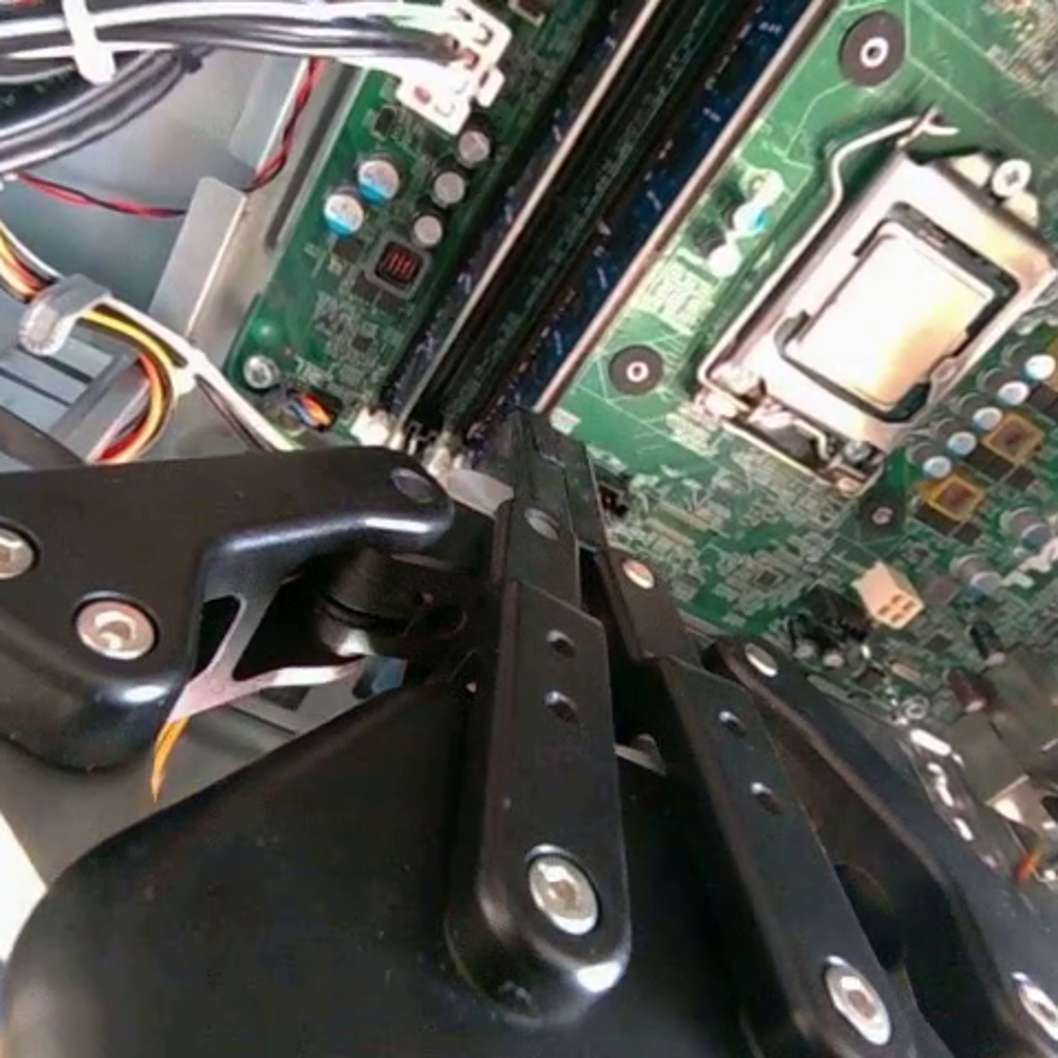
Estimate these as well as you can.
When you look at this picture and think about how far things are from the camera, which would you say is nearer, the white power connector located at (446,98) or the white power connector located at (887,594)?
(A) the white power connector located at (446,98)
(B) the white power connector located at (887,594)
(A)
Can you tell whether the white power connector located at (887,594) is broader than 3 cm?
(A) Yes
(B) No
(B)
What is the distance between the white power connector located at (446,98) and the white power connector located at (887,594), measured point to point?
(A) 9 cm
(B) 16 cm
(B)
